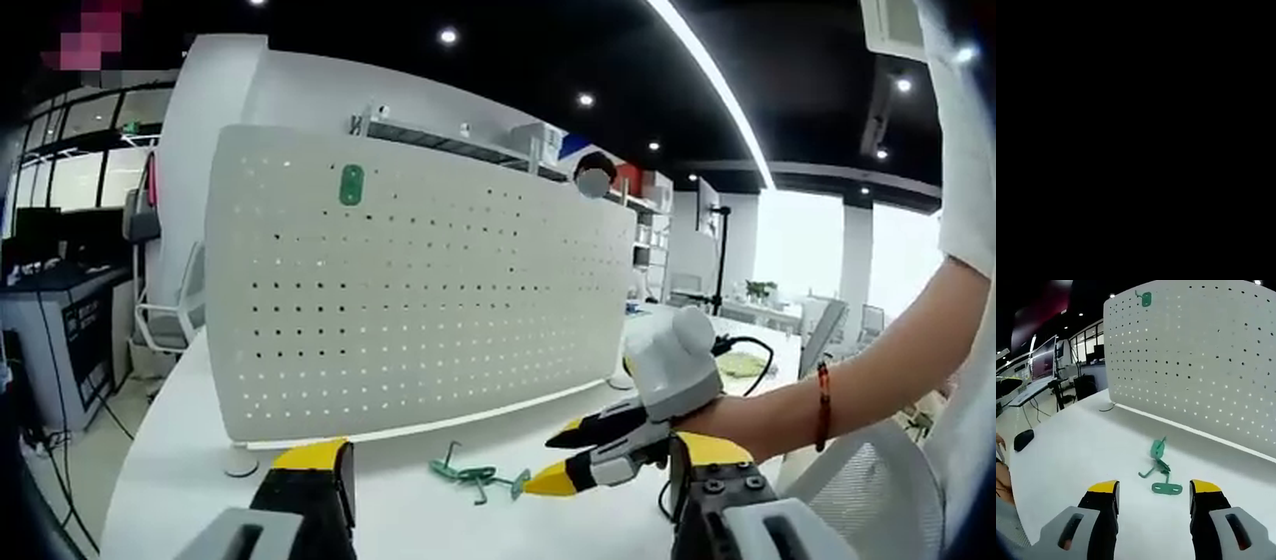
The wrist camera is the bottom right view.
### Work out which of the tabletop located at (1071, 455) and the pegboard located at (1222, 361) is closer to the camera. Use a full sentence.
The tabletop located at (1071, 455) and the pegboard located at (1222, 361) differ in depth, and the closer of them is the pegboard.

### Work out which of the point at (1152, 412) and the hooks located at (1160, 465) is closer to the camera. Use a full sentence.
The point at (1152, 412) and the hooks located at (1160, 465) differ in depth, and the closer of them is the hooks located at (1160, 465).

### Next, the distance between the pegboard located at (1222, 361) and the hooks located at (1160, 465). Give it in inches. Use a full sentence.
A straight line from the pegboard located at (1222, 361) to the hooks located at (1160, 465) would be 8.6 inches long.

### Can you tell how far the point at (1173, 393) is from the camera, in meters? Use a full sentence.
The depth of the point at (1173, 393) is 0.262 meters.

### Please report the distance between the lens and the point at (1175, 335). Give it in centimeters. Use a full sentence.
The distance between the lens and the point at (1175, 335) is 19.4 centimeters.

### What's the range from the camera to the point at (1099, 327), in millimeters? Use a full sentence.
From the viewpoint of this photo, the point at (1099, 327) is 3782 millimeters away.

